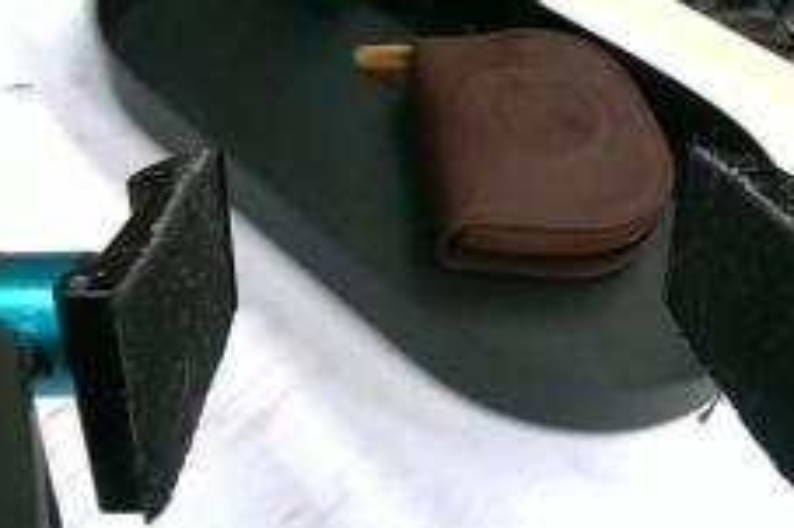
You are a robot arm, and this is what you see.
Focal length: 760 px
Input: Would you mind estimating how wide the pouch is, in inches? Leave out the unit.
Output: 3.4
